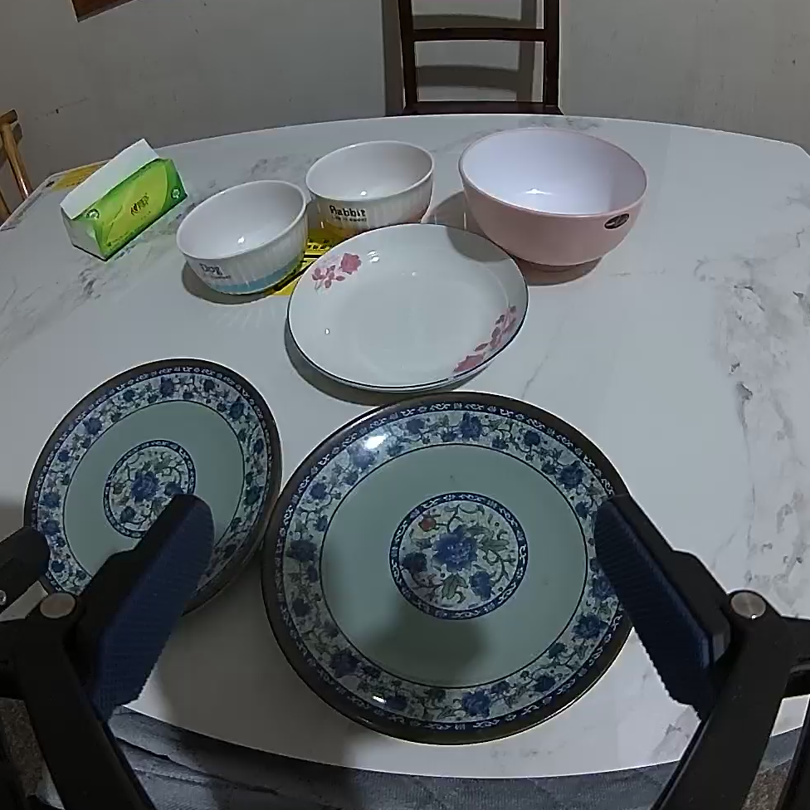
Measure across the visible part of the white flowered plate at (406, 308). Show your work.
True size ≈ 17.3 cm
Edges: (286, 335), (525, 285)
Apparent size = √((525 − 286)² + (335 − 285)²) = 244 px
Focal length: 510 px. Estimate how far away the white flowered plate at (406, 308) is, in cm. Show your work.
Distance from the camera = focal length × true size ÷ apparent size = 510 × 17.3 ÷ 244 = 36.2 cm
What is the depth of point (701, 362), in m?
0.33
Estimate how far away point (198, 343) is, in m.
0.39
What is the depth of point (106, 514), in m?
0.29
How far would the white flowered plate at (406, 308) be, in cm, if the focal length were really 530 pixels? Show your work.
Distance from the camera = focal length × true size ÷ apparent size = 530 × 17.3 ÷ 244 = 37.6 cm
